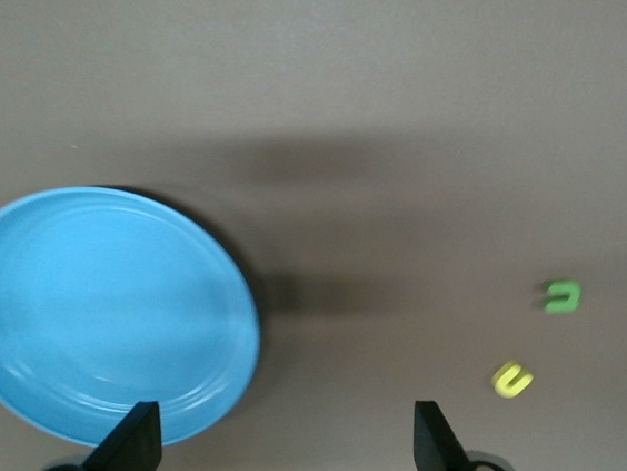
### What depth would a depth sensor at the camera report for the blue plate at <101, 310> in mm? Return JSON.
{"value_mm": 302}

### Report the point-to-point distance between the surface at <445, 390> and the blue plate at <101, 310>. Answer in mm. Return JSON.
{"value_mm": 266}

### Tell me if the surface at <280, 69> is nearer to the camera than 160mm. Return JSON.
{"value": false}

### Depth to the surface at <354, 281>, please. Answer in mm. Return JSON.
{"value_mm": 307}

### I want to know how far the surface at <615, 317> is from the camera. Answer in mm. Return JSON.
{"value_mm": 324}

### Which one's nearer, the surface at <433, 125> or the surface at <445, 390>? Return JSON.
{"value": "surface at <433, 125>"}

